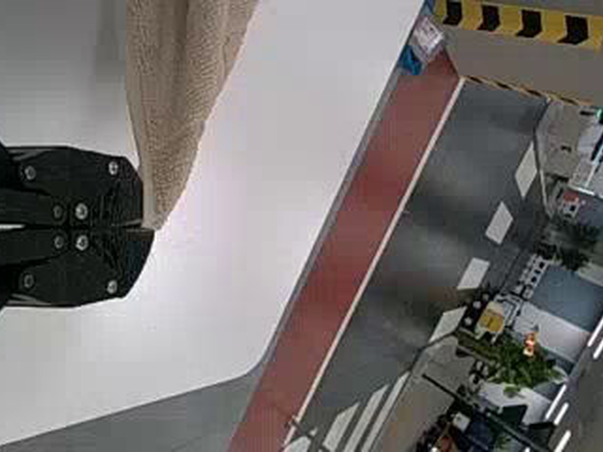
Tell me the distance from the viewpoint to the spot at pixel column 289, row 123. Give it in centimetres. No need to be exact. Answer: The spot at pixel column 289, row 123 lies at roughly 41 cm from the camera.
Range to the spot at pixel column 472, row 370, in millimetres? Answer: The spot at pixel column 472, row 370 is at a depth of 9389 mm.
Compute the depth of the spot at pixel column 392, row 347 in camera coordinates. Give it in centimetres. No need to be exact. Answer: The spot at pixel column 392, row 347 is at a depth of 483 cm.
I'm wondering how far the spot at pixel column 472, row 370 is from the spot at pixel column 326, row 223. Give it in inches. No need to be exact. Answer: Measured in 3D, the distance from the spot at pixel column 326, row 223 to the spot at pixel column 472, row 370 is 343 in.
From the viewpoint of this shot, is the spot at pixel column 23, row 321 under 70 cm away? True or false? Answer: True
